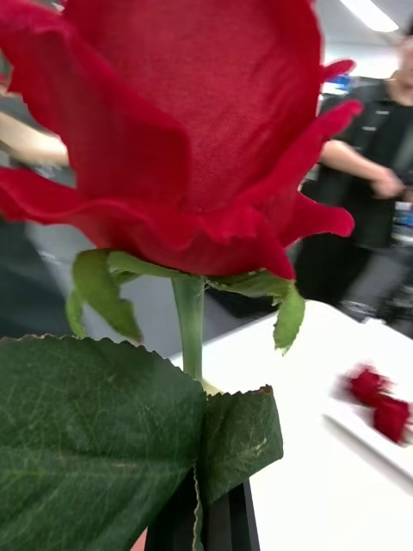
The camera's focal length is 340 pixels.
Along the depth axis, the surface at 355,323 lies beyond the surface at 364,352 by 25.2cm.
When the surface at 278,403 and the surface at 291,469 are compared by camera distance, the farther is the surface at 278,403.
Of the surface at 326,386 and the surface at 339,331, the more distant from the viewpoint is the surface at 339,331.
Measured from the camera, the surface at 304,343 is 84.5cm away.
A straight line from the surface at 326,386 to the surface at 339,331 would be 27.7cm long.
